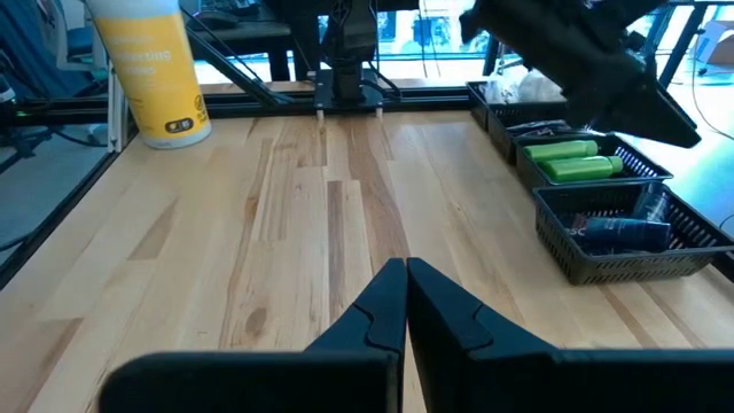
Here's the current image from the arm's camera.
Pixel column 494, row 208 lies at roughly 47 centimeters from the camera.
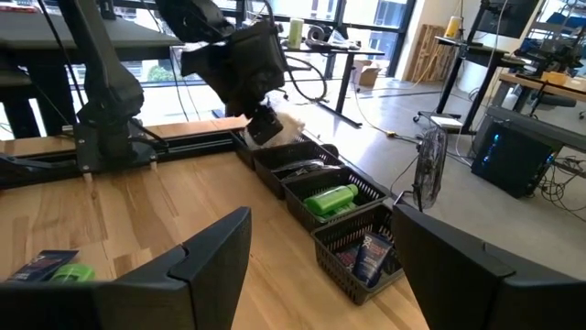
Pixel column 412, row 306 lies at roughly 39 centimeters from the camera.
